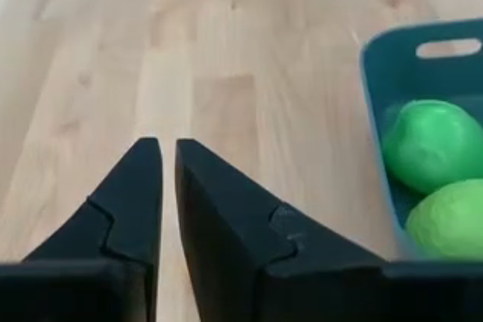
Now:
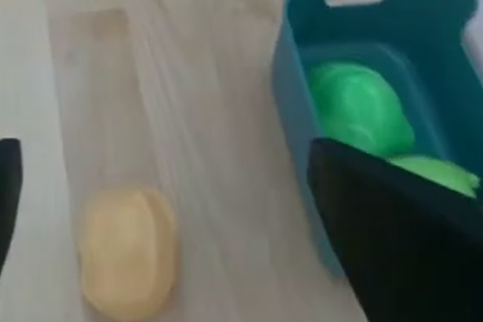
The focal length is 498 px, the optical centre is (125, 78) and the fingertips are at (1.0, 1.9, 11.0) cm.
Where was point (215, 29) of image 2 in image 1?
[329, 90]
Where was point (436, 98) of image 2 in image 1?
out of view
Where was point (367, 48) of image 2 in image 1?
[475, 100]
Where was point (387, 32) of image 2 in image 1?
out of view
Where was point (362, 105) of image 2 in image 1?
[441, 132]
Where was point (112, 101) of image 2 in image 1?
[233, 141]
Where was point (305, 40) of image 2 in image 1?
[402, 91]
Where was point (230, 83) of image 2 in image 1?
[337, 130]
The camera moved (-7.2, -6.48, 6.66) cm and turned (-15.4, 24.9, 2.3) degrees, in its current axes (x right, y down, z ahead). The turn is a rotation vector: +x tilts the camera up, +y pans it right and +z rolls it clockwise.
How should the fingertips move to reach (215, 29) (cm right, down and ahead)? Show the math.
Same point in image 1: (329, 90)
Lens distortion: small
Corrected for the turn = (329, 90) rotated by (15.4, -24.9, -2.3) degrees = (101, -48)
Shift in x = 101 - 215 = -114 px
Pixels from centre = 101 - 125 = -24 px
Depth = (focal length * move right - pixels from centre * move ahead) / shift = (498 * (-7.2) - (-24) * 6.66) / (-114) = (-3585.6 - (-159.84)) / (-114) = -3425.76 / (-114) = 30.1 cm
Right of the camera = (x - centre x) * depth / focal length = (215 - 125) * 30.1 / 498 = 5.4 cm
Down from the camera = (y - centre y) * depth / focal length = (29 - 78) * 30.1 / 498 = -3.0 cm
Offset = (right, down, depth) - fingertips = (5.4, -3.0, 30.1) - (1.0, 1.9, 11.0) = (4.4, -4.9, 19.1) cm
Would the fingertips close on that exact spot? no
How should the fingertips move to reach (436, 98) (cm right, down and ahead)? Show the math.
Same point in image 1: out of view, so can't triangulate
Estimated depth: about 26.8 cm
Right of the camera: about 16.9 cm
Down from the camera: about 1.1 cm
Offset = (right, down, depth) - fingertips = (16.9, 1.1, 26.8) - (1.0, 1.9, 11.0) = (15.9, -0.8, 15.8) cm
Would the fingertips close on that exact spot? no
